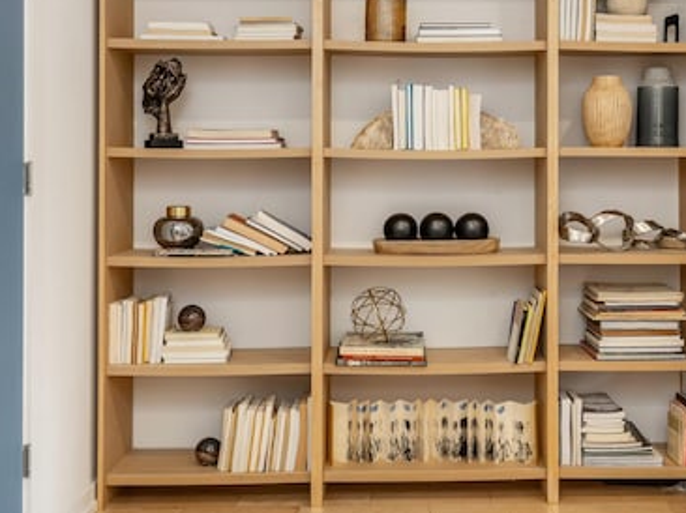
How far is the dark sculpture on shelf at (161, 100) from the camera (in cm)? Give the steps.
Opposite edges: (165, 58), (161, 148)
Actual size ~ 32.2 cm
Size in the image = sqrt((165 - 161)**2 + (148 - 58)**2) = 90 px
Focal length ~ 890 px
Distance = focal length * actual size / size in the image = 890 * 32.2 / 90 = 318.4 cm
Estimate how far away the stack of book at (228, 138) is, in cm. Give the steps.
Opposite edges: (182, 138), (285, 139)
Actual size ~ 36.0 cm
Size in the image = sqrt((285 - 182)**2 + (139 - 138)**2) = 103 px
Distance = focal length * actual size / size in the image = 890 * 36.0 / 103 = 311.1 cm
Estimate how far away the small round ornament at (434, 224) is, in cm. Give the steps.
Opposite edges: (418, 226), (454, 226)
Actual size ~ 12.8 cm
Size in the image = 454 - 418 = 36 px
Distance = focal length * actual size / size in the image = 890 * 12.8 / 36 = 316.4 cm
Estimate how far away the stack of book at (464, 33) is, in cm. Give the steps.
Opposite edges: (415, 32), (501, 32)
Actual size ~ 30.6 cm
Size in the image = 501 - 415 = 86 px
Distance = focal length * actual size / size in the image = 890 * 30.6 / 86 = 316.7 cm
